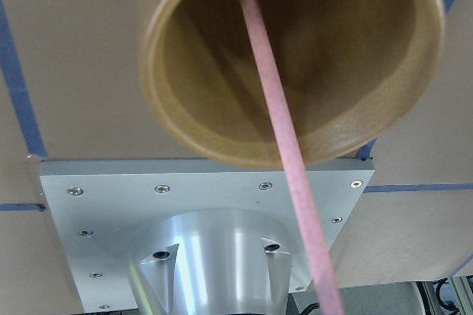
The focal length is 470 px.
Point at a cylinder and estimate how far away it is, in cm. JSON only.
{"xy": [384, 84], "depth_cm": 14.9}
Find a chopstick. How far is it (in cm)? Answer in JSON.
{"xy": [294, 169], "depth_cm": 15.1}
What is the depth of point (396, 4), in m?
0.135
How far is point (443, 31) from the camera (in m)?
0.125
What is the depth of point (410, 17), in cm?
13.1
